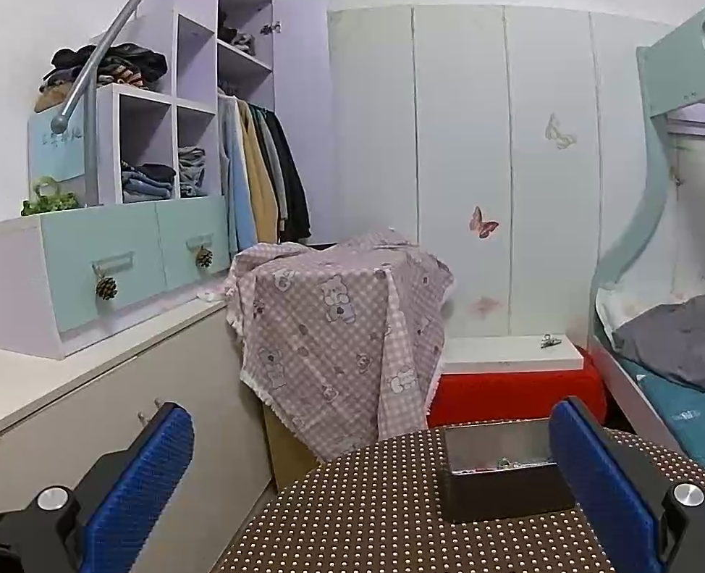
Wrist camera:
[request] How far back from the lens is the spot at (192, 8)? Use a full sentence.
[reply] From the viewpoint of this photo, the spot at (192, 8) is 1.244 metres away.
[request] The tray at (503, 487) — depth? Use a full sentence.
[reply] The tray at (503, 487) is at a depth of 0.386 metres.
[request] For the spot at (490, 288) and the spot at (9, 132), whose distance to the camera is larger? Use a full sentence.
[reply] Between the spot at (9, 132) and the spot at (490, 288), the one that lies farther from the camera is the spot at (490, 288).
[request] Of the two, the spot at (480, 157) and the spot at (184, 179), which one is farther back? Use a full sentence.
[reply] For the spot at (480, 157) versus the spot at (184, 179), the deeper object is the spot at (480, 157).
